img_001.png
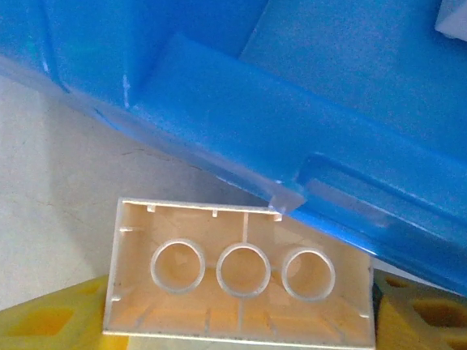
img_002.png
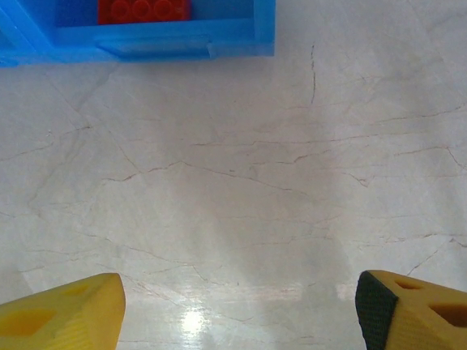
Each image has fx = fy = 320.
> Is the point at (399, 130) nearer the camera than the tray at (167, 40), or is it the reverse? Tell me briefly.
I'd say the tray at (167, 40).
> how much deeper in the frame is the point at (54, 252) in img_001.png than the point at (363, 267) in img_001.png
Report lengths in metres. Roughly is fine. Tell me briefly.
Depth difference is 0.02 m.
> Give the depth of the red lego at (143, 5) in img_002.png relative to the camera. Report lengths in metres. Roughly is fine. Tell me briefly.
Somewhere near 0.22 m.
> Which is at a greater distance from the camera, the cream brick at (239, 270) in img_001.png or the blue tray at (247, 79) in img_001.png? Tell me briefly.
The cream brick lies farther out.
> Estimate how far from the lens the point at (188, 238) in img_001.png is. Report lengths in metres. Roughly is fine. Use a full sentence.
The camera is 0.08 m from the point at (188, 238) in img_001.png.
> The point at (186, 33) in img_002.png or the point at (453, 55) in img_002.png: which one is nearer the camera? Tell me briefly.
That's the point at (186, 33) in img_002.png.
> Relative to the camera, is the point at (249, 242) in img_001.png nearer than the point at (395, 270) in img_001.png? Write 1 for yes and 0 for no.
1
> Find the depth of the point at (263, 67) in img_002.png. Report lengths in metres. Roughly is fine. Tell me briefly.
0.24 m, roughly.
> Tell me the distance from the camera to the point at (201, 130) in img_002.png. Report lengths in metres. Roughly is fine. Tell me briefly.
It's 0.25 m away.
